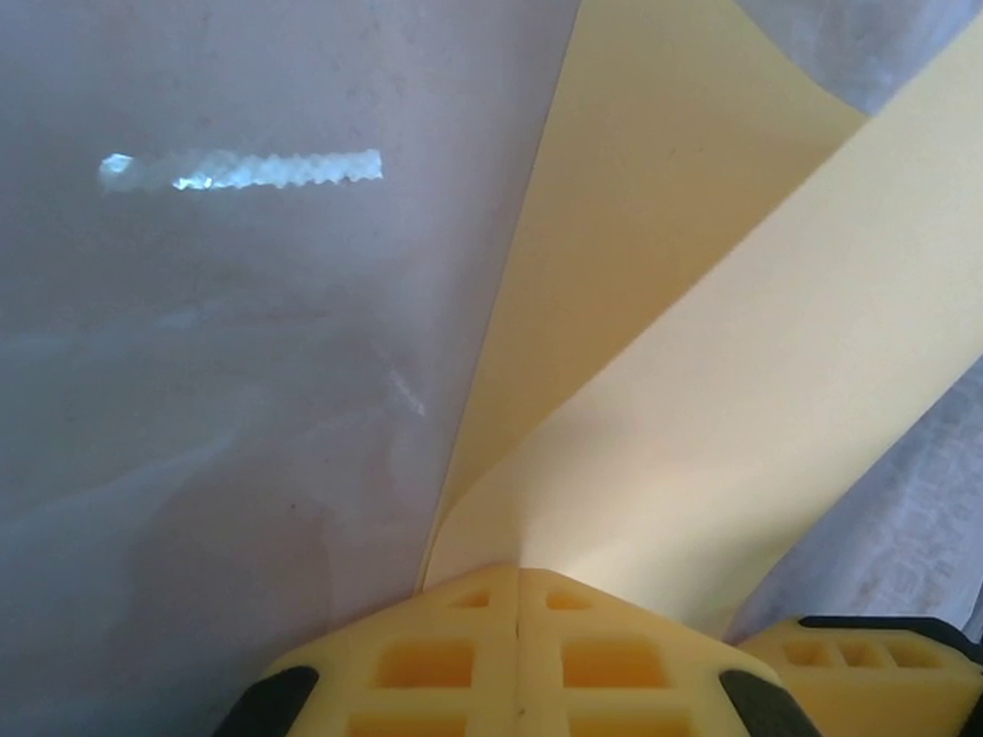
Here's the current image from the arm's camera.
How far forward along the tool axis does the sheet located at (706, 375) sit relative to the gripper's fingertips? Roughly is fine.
3 centimeters.

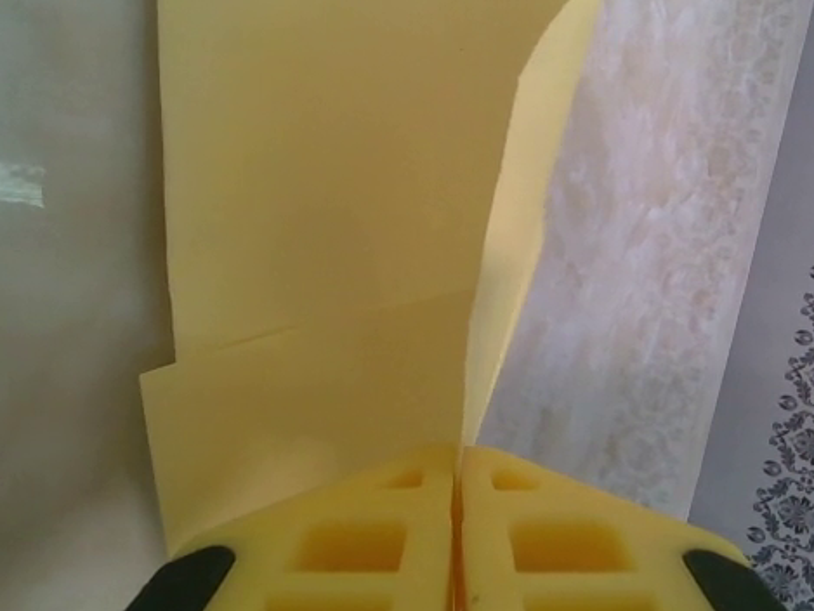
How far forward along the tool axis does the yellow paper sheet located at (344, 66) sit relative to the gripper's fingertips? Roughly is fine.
4 centimeters.

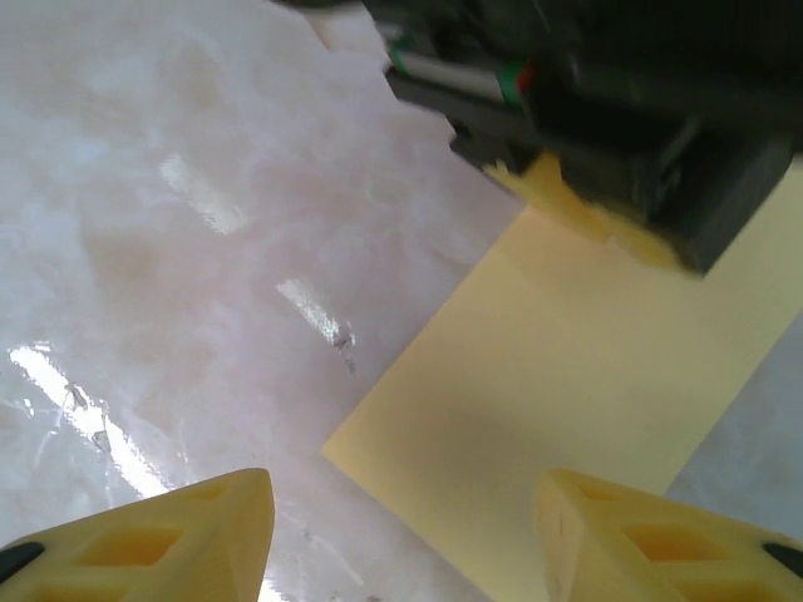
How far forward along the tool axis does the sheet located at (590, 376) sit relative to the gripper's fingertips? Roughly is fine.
7 centimeters.

